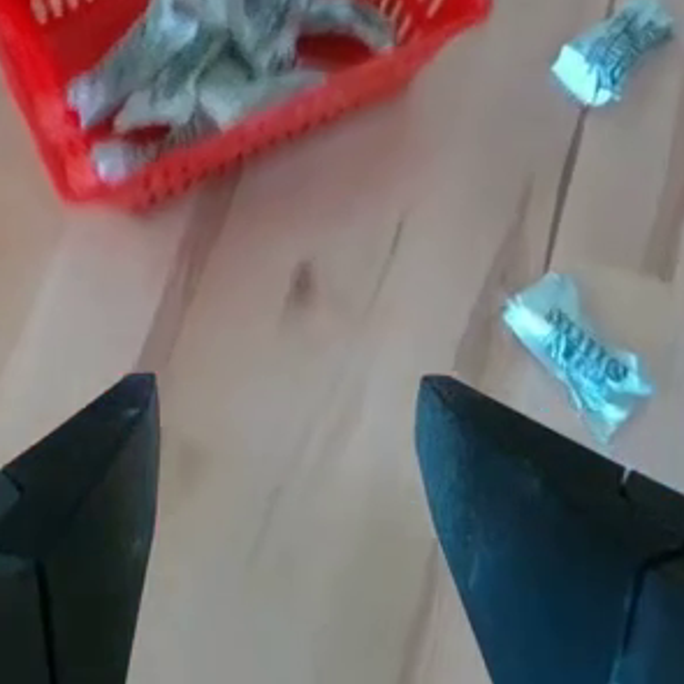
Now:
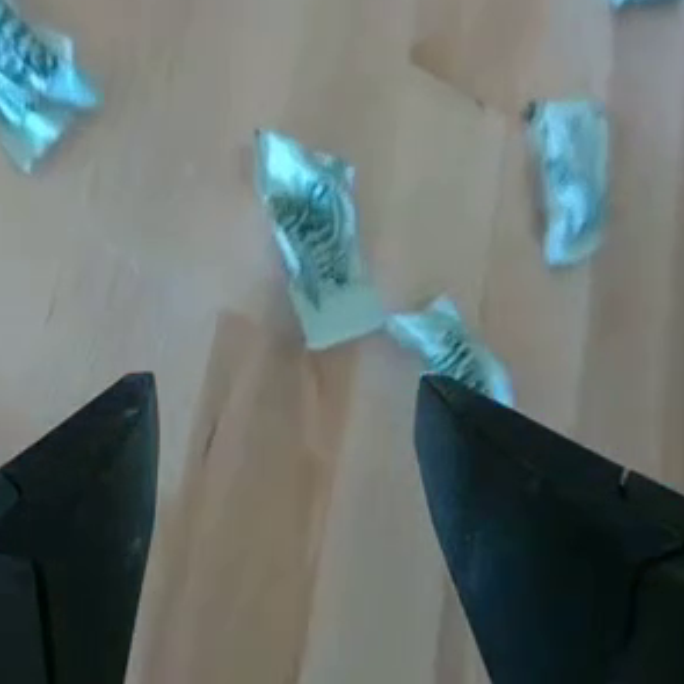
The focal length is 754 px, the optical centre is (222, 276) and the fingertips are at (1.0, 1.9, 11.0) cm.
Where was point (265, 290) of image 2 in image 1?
out of view
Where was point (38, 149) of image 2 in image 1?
[611, 427]
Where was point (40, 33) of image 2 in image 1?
[614, 353]
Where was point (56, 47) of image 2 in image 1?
[625, 361]
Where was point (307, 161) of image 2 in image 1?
out of view
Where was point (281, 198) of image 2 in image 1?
out of view
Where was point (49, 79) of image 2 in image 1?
[621, 382]
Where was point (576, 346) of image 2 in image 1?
out of view
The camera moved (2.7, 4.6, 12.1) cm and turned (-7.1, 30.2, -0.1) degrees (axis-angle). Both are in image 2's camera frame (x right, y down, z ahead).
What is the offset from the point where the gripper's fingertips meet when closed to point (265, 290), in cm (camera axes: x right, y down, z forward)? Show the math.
Same point in image 1: out of view, so can't triangulate
Depth by eye: about 19.8 cm
Right of the camera = (x - centre x) * depth / focal length = (265 - 222) * 19.8 / 754 = 1.1 cm
Down from the camera = (y - centre y) * depth / focal length = (290 - 276) * 19.8 / 754 = 0.4 cm
Offset = (right, down, depth) - fingertips = (1.1, 0.4, 19.8) - (1.0, 1.9, 11.0) = (0.1, -1.5, 8.8) cm
Between the fingers? no
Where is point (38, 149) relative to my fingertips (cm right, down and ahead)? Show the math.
Same point in image 1: (611, 427)
Lens distortion: small
Without the rotation = (611, 427) rotated by (7.1, -30.2, 0.1) degrees = (181, 319)
Disparity in y = 319 - 149 = 170 px
Pixels from centre = 319 - 276 = 43 px
Depth = (focal length * move down - pixels from centre * move ahead) / disparity = (754 * 4.6 - 43 * 12.1) / 170 = (3468.4 - 520.3) / 170 = 2948.1 / 170 = 17.3 cm
Right of the camera = (x - centre x) * depth / focal length = (38 - 222) * 17.3 / 754 = -4.2 cm
Down from the camera = (y - centre y) * depth / focal length = (149 - 276) * 17.3 / 754 = -2.9 cm
Offset = (right, down, depth) - fingertips = (-4.2, -2.9, 17.3) - (1.0, 1.9, 11.0) = (-5.2, -4.8, 6.3) cm
Between the fingers? no
